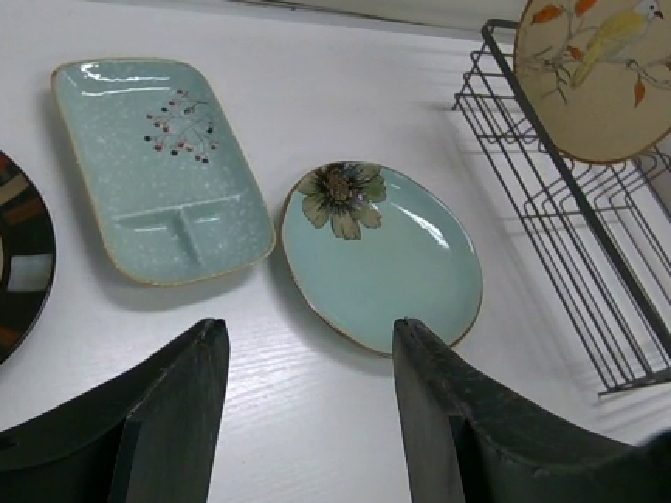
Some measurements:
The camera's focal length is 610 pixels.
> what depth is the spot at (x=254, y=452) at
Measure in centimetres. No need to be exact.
41 cm
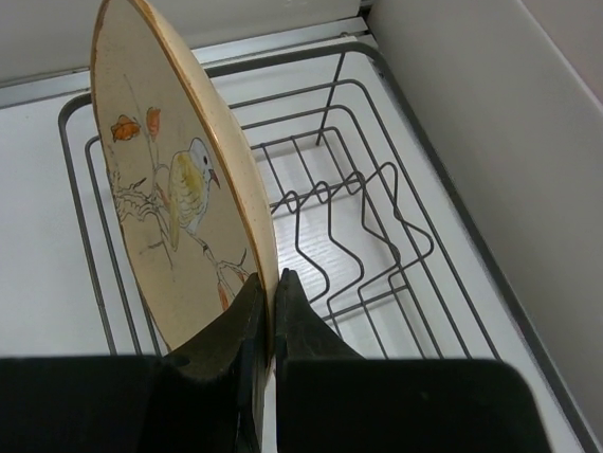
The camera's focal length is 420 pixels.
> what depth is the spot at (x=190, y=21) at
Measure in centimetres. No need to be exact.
44 cm
